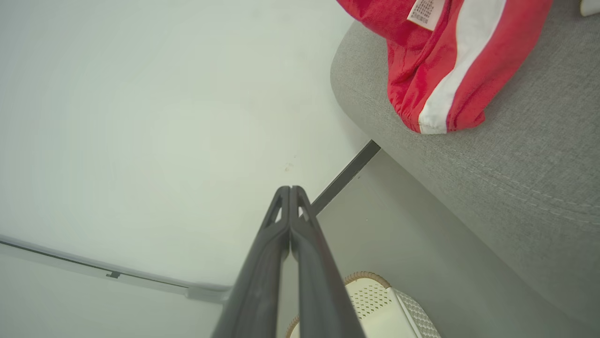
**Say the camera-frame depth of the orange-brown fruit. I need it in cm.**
Not visible.

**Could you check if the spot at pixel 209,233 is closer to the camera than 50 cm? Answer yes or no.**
No.

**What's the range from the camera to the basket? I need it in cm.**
49.3

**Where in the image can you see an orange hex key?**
No orange hex key in this image.

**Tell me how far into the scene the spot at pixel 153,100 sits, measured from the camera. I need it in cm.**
51.0

